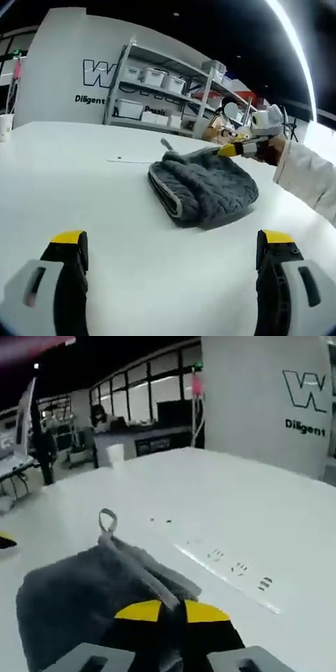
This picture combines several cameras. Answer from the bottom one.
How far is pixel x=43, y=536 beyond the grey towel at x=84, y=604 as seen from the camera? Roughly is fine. 18 cm.
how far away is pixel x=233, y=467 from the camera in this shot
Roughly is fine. 68 cm.
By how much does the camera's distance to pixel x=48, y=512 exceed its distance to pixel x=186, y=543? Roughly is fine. 12 cm.
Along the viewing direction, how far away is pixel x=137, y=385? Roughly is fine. 414 cm.
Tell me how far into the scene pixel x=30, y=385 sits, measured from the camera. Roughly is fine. 36 cm.
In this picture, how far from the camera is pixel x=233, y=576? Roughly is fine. 23 cm.
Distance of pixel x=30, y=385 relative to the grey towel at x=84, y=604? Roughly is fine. 59 cm.
